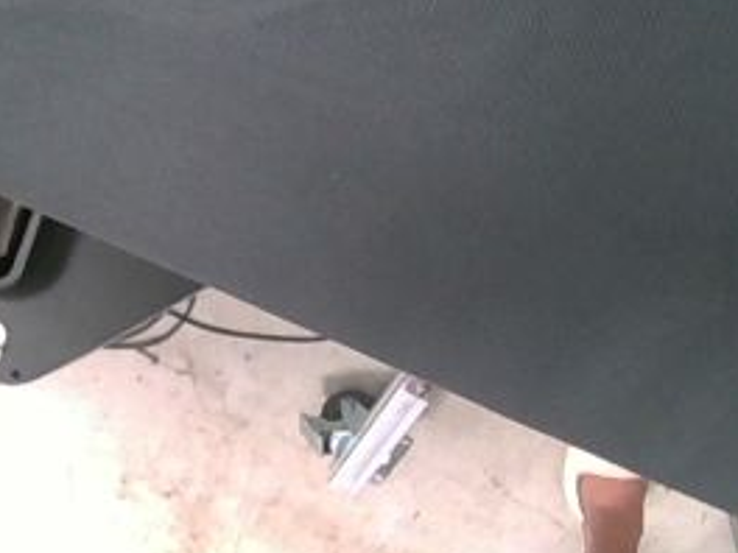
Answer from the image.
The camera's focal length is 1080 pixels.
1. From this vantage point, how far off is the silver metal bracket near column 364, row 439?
Around 1.375m.
